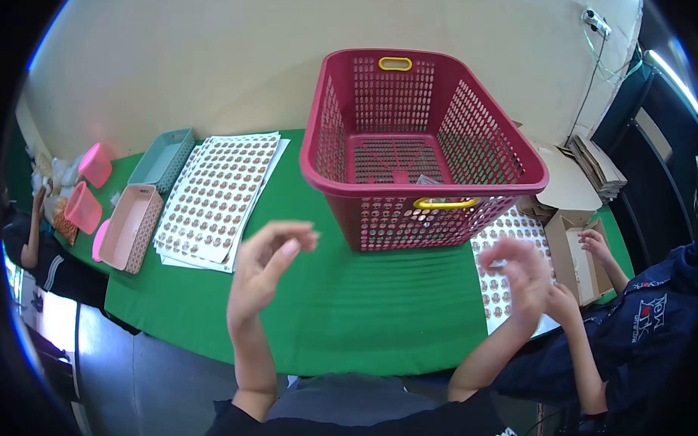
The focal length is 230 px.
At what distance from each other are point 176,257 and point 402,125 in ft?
2.87

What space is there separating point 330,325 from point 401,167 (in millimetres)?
505

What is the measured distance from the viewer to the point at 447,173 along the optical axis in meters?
0.68

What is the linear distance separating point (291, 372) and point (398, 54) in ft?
2.93

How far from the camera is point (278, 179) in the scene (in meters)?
0.70

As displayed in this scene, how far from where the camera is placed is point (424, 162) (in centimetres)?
71.8

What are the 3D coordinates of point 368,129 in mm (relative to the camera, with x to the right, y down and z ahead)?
(69, -317, 786)

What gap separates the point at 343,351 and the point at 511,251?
410 mm

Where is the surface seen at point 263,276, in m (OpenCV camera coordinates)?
(-0.077, 0.053, 0.194)

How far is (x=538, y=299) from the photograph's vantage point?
16.0 cm

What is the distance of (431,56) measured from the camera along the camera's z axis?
0.55 meters

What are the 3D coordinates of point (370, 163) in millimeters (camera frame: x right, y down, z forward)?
(68, -172, 721)

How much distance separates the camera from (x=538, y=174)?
305mm

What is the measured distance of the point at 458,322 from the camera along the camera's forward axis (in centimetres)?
48.1

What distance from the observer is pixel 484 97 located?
1.507 feet

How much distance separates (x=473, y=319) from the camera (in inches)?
19.12

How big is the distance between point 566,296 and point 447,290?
1.018ft
